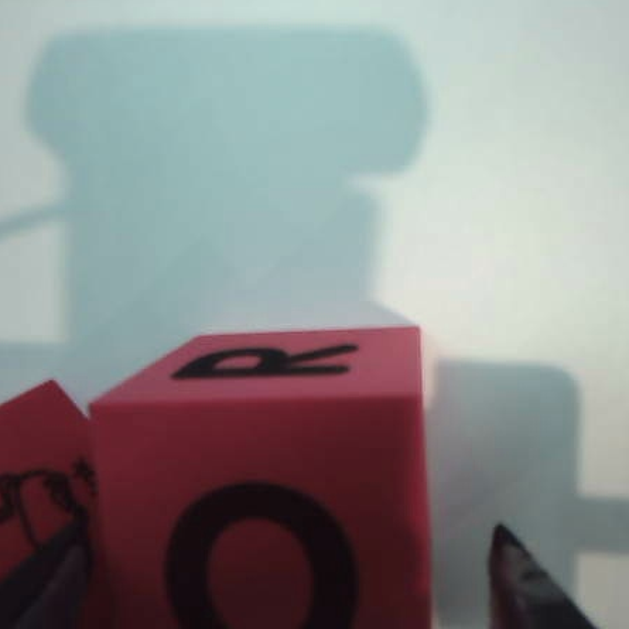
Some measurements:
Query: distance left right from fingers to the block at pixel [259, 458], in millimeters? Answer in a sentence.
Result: In the left-right direction, the block at pixel [259, 458] is displaced from the claw by 4 mm left.
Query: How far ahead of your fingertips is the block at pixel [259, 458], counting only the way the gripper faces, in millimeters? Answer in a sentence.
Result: Along the gripper's pointing direction, the block at pixel [259, 458] lies ahead of the fingertips by 5 mm.
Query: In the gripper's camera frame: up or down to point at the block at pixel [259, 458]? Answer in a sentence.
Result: In the wrist camera frame, the gripper points at the block at pixel [259, 458] by going up.
